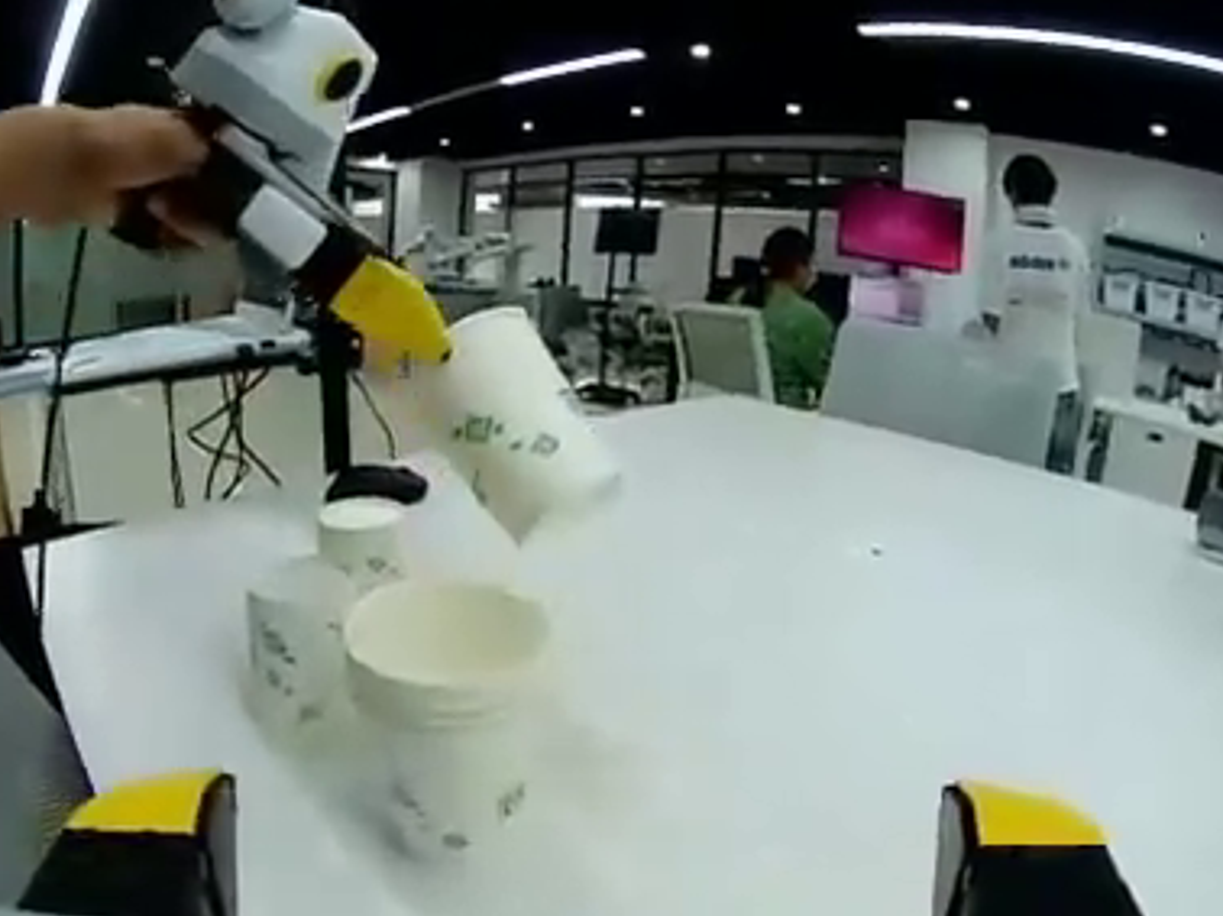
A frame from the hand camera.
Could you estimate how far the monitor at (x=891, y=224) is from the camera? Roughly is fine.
around 2.8 m
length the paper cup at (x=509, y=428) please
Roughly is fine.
around 0.1 m
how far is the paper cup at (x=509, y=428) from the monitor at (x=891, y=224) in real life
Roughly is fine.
around 3.1 m
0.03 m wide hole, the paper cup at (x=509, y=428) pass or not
nope
